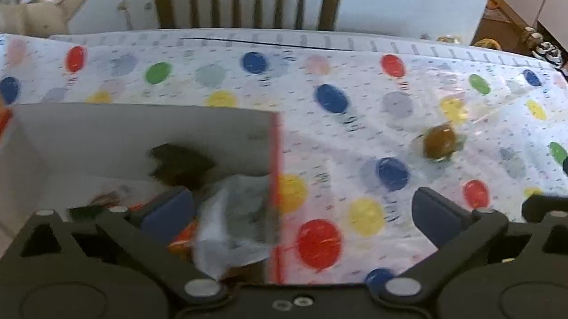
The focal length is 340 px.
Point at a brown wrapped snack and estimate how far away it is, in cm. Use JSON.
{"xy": [439, 142], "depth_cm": 38.1}
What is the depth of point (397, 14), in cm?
124.0
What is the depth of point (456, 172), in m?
0.377
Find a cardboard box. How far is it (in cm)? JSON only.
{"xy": [83, 138], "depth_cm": 28.0}
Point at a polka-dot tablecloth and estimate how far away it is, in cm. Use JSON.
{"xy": [357, 74], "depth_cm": 49.0}
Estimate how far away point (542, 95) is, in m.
0.508
